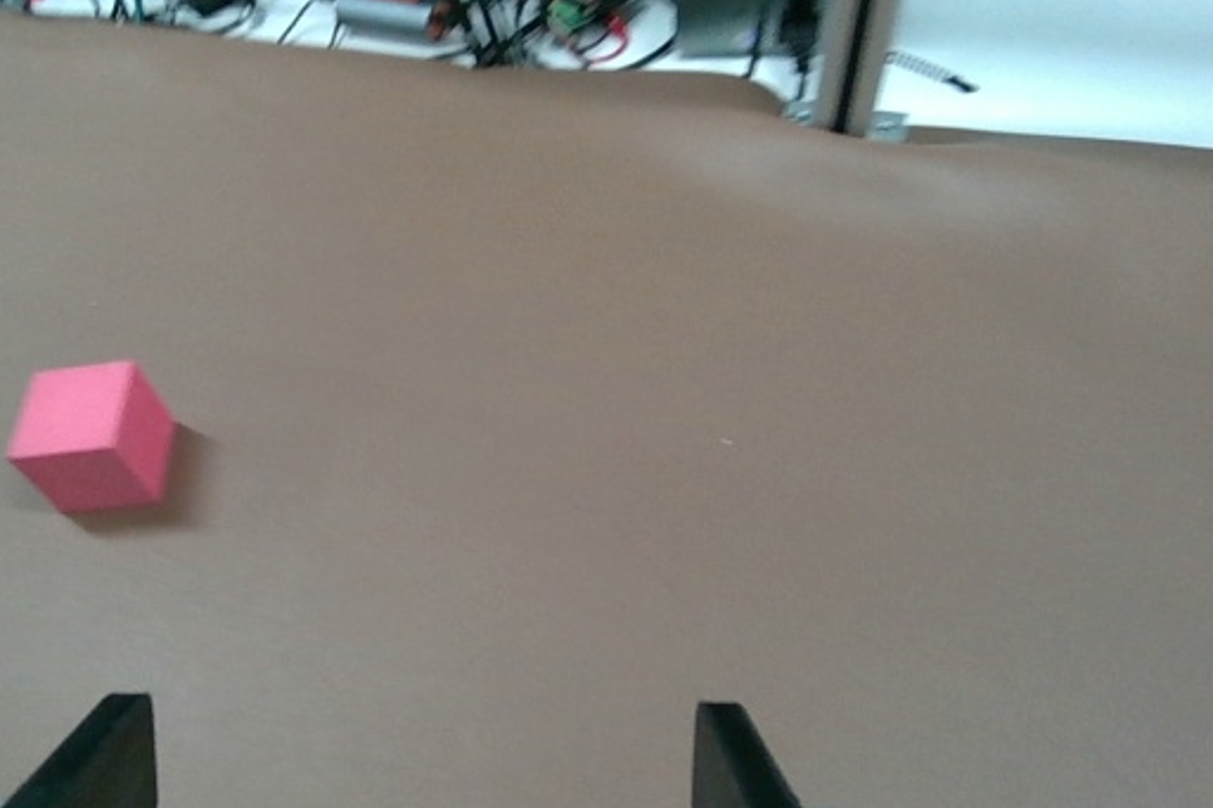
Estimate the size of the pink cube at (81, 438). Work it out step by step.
Real size ~ 8.8 cm
Opposite edges: (7, 446), (174, 429)
Size in pixels = sqrt((174 - 7)**2 + (446 - 429)**2) = 168 px
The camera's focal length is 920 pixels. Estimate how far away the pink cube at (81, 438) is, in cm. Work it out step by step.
Distance = focal length * real size / size in pixels = 920 * 8.8 / 168 = 48.2 cm
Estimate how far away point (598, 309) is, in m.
0.560
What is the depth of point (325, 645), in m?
0.456
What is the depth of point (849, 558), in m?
0.444
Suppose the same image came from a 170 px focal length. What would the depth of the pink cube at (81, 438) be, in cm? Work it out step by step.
Distance = focal length * real size / size in pixels = 170 * 8.8 / 168 = 8.9 cm
